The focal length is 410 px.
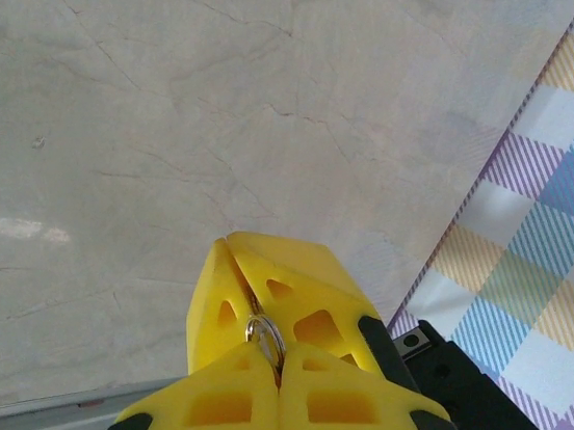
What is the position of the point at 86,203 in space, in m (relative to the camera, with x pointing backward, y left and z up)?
(-0.218, 0.109, 0.007)

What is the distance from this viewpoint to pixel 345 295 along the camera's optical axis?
10.0 cm

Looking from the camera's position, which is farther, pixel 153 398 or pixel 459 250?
pixel 459 250

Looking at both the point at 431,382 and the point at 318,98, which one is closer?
the point at 431,382

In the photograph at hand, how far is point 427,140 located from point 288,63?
24.8 centimetres

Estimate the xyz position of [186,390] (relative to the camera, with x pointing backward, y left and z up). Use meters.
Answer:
(-0.070, 0.017, -0.031)

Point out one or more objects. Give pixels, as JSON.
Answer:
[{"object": "ring", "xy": [264, 333]}]

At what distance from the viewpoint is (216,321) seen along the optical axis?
100 mm

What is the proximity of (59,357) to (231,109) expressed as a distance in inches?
7.51

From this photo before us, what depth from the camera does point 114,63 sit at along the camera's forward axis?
7.67 inches

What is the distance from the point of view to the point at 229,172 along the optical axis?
0.915 ft

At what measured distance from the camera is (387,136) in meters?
0.40

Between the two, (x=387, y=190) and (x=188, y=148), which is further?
(x=387, y=190)

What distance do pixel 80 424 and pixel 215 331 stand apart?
262mm

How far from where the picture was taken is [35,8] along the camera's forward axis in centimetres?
16.3

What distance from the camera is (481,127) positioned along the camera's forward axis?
55.2 cm

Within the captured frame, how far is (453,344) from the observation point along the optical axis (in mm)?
147

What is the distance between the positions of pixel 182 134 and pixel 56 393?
19.0 cm
